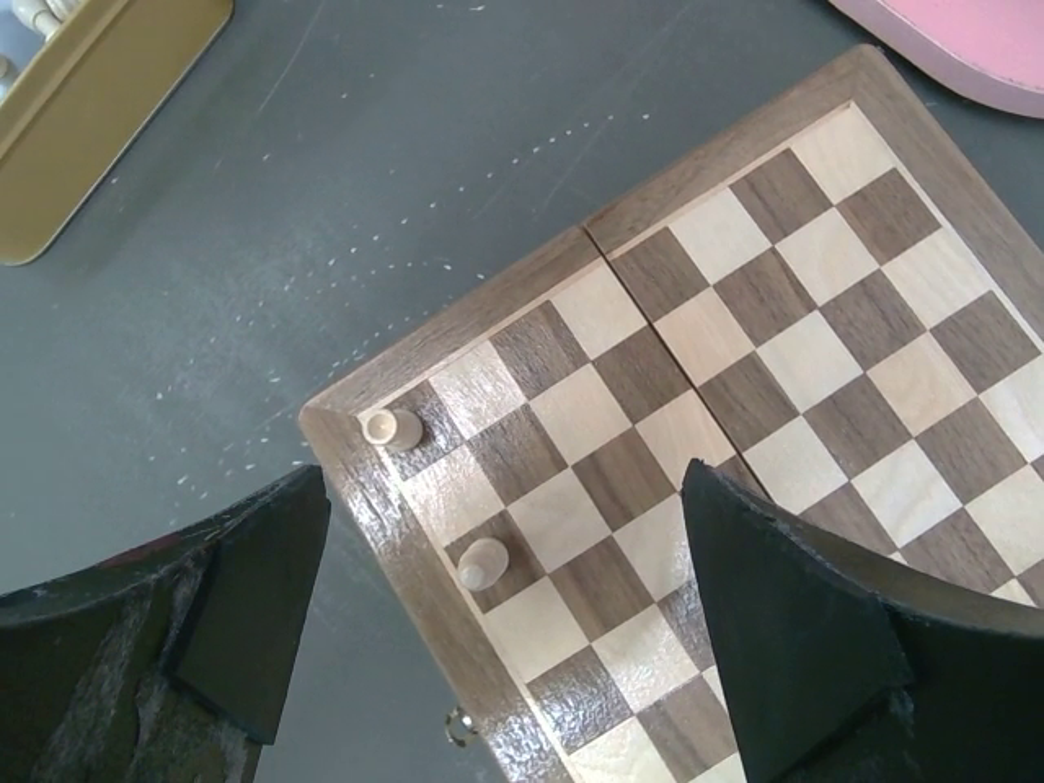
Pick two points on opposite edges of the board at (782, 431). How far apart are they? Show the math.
Real size: about 26.7 cm
Edge pixels: (429, 642), (1016, 292)
Size in the image = sqrt((1016 - 429)^2 + (642 - 292)^2) = 683 px
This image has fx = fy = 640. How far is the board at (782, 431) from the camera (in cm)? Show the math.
Distance = focal length * real size / size in the image = 640 * 26.7 / 683 = 25.0 cm
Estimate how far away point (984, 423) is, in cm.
24.1
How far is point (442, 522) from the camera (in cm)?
25.5
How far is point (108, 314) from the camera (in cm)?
30.6
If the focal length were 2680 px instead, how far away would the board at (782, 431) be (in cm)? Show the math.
Distance = focal length * real size / size in the image = 2680 * 26.7 / 683 = 104.8 cm
